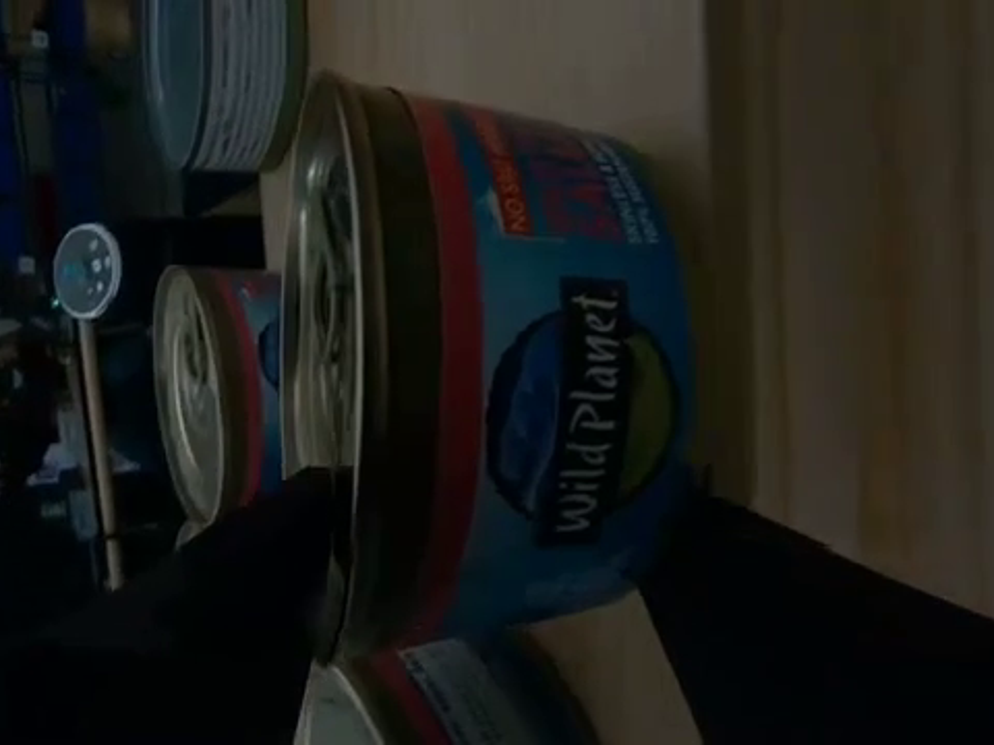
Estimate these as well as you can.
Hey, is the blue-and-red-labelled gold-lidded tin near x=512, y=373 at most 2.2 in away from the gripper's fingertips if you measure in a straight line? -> Yes
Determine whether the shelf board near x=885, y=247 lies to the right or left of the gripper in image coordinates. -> right
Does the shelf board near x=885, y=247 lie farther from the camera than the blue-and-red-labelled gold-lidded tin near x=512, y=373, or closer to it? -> farther
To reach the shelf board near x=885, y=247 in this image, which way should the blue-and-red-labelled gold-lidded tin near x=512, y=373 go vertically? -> up
